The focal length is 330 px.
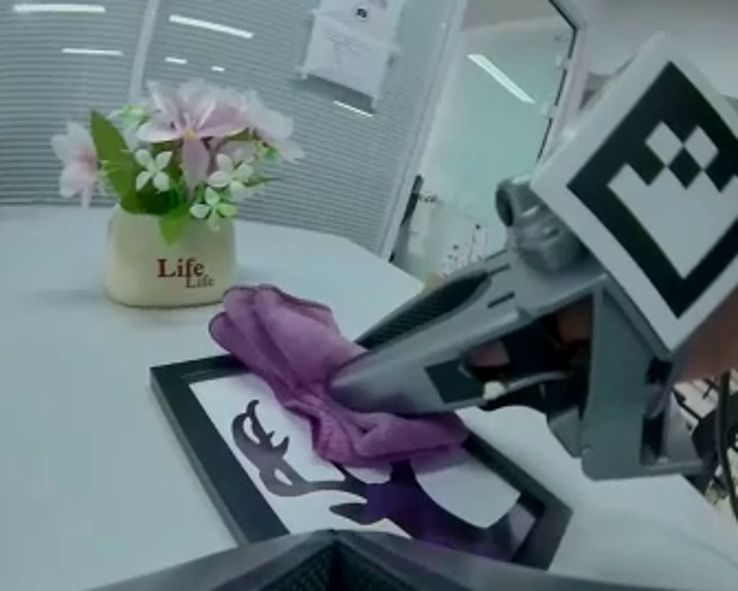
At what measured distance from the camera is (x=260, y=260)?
1.552 feet

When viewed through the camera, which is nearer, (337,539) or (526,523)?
(337,539)

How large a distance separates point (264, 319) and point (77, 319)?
0.542ft

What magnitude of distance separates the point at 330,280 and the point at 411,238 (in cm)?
208.1

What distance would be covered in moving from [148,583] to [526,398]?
0.172 metres

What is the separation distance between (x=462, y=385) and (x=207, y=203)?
0.191 meters

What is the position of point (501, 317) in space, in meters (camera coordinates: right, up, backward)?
(0.045, -0.006, -0.111)

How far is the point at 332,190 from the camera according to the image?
52.81 inches

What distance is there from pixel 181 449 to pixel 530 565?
168 millimetres

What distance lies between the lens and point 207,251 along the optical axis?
26.7 centimetres

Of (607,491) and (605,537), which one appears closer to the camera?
(605,537)

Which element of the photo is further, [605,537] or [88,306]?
[88,306]

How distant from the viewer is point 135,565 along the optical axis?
7.0 cm

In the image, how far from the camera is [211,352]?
21.0 cm

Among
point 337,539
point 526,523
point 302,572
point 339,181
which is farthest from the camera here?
point 339,181

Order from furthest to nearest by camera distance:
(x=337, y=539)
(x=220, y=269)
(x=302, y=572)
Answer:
(x=220, y=269)
(x=337, y=539)
(x=302, y=572)

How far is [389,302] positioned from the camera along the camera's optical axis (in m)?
0.446

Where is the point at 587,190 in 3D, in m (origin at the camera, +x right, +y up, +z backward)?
(0.058, 0.030, -0.082)

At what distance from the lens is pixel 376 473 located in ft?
0.470

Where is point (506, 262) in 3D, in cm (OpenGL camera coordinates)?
(6.5, 1.7, -15.5)

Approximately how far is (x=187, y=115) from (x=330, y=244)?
53.3 centimetres

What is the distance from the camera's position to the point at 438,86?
138.9 centimetres

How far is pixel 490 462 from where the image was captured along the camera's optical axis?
6.79 inches
